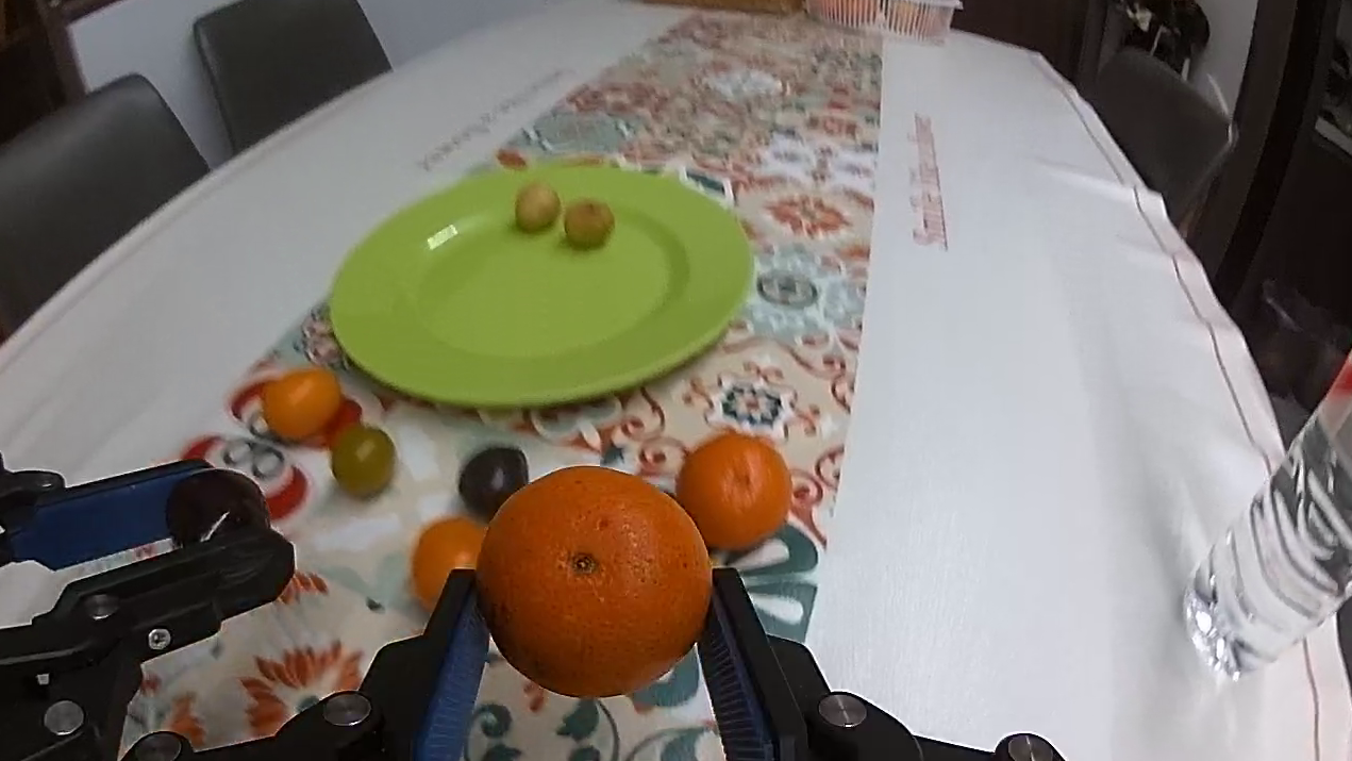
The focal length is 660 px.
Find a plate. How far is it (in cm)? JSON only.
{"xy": [455, 307], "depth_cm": 32.8}
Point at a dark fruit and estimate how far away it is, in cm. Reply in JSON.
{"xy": [490, 475], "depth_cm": 22.9}
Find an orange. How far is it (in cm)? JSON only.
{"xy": [591, 566], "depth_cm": 9.6}
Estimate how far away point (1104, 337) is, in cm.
29.4
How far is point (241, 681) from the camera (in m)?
0.192
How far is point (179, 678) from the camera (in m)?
0.191
